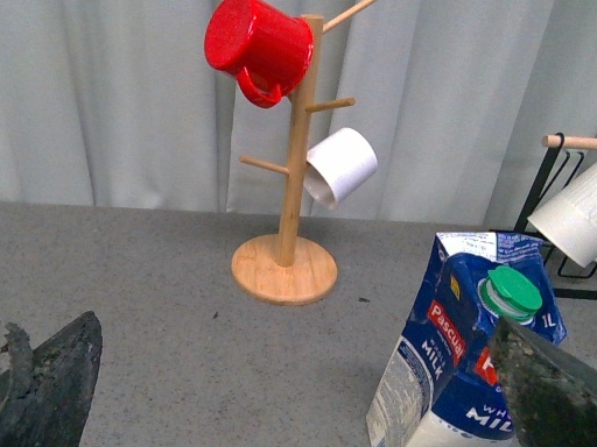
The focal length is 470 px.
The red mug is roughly 92 millimeters across.
